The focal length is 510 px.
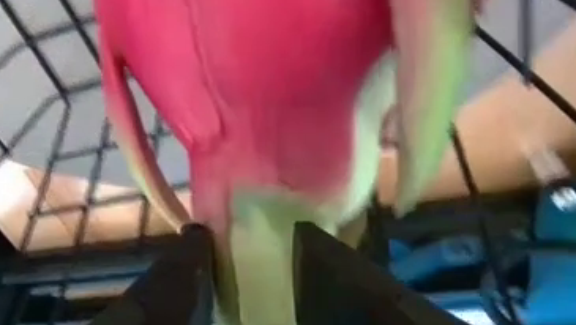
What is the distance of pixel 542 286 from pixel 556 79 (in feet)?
0.35

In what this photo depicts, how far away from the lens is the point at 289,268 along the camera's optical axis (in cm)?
10.7

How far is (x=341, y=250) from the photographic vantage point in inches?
3.57

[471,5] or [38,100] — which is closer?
[471,5]

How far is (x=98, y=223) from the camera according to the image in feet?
0.95

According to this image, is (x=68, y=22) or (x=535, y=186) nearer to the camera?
(x=68, y=22)

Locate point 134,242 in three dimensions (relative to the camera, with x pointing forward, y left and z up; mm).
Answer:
(295, 92, -48)

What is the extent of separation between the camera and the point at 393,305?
0.07 meters

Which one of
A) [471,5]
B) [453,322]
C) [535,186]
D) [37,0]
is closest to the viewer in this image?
[453,322]

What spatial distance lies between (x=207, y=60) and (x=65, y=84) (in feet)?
0.51

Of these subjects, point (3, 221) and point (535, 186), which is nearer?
point (535, 186)

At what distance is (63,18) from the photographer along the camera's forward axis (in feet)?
0.66

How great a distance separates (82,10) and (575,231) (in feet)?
0.76

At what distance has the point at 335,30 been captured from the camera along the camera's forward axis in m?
0.09

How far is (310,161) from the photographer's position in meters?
0.10

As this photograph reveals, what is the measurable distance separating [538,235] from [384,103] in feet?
0.57

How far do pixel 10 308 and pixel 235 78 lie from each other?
0.903ft

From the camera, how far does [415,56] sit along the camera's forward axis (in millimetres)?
90

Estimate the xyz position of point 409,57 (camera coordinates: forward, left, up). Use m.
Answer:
(0.091, -0.020, 0.018)

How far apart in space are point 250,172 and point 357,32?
3.3 centimetres

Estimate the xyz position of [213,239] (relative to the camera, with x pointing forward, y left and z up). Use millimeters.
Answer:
(105, 16, -16)

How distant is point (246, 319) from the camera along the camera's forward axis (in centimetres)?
10.7

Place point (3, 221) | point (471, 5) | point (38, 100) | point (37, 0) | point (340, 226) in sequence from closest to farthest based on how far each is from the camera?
point (471, 5), point (340, 226), point (37, 0), point (38, 100), point (3, 221)
